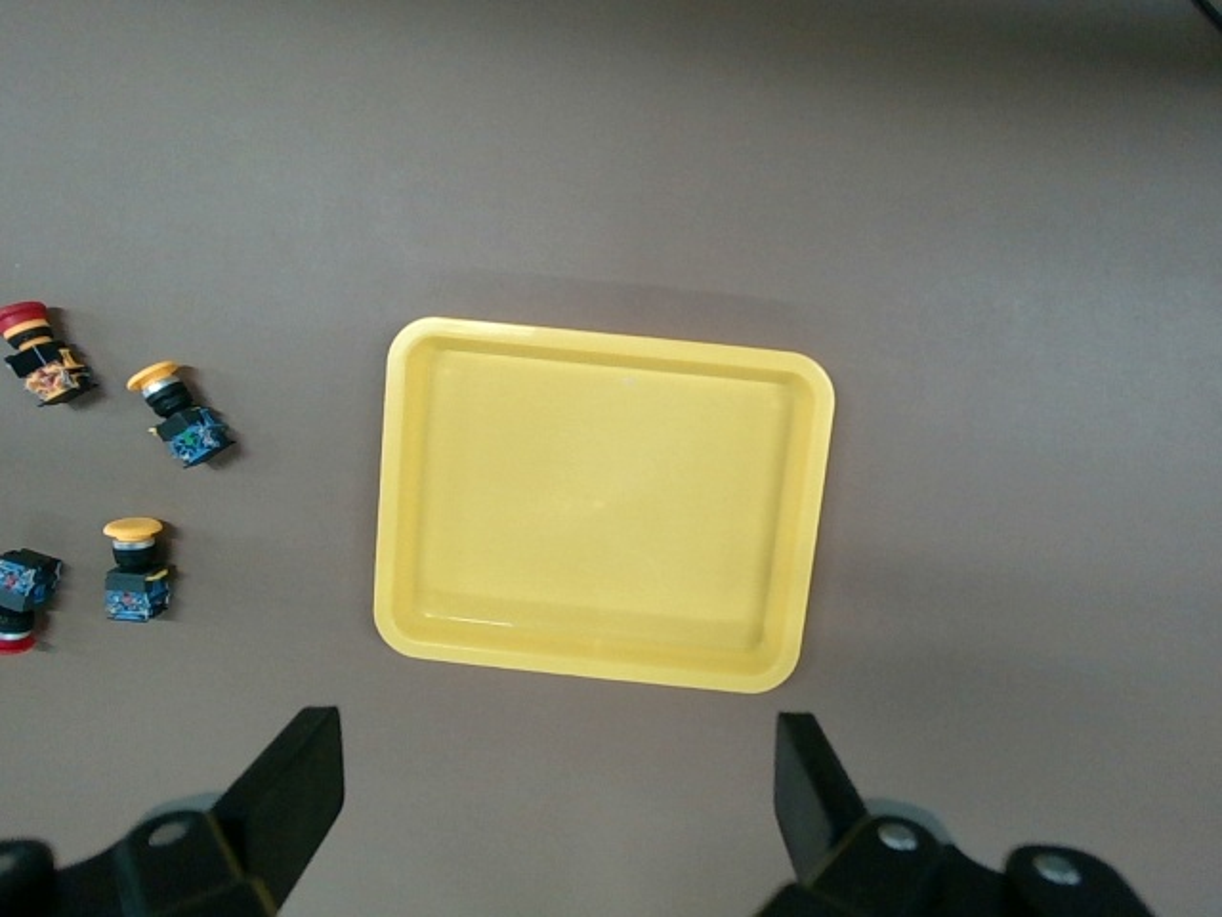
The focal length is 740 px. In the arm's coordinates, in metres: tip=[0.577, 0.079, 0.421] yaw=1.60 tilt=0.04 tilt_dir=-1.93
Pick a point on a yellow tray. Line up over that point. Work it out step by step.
Yellow tray: pixel (600, 507)
Going straight down, the gripper lands at: (618, 483)
Gap right in the image: about -0.015 m
Gap up in the image: about -0.020 m
Image right, in the arm's axes = (cos(yaw), sin(yaw)) = (cos(1.60), sin(1.60)) = (-0.029, 1.000)
Image up, in the arm's axes = (-sin(yaw), cos(yaw)) = (-1.000, -0.029)
Move = gap right * image right + gap up * image up = -0.015 * (-0.029, 1.000) + (-0.020) * (-1.000, -0.029) = (0.020, -0.014) m
Target = tip + move = (0.577, 0.079) + (0.020, -0.014) = (0.597, 0.065) m
Length of the move = sqrt(0.020^2 + (-0.014)^2) = 0.024 m
Already lined up (within 0.02 m)? 0.024 >= 0.02, so no
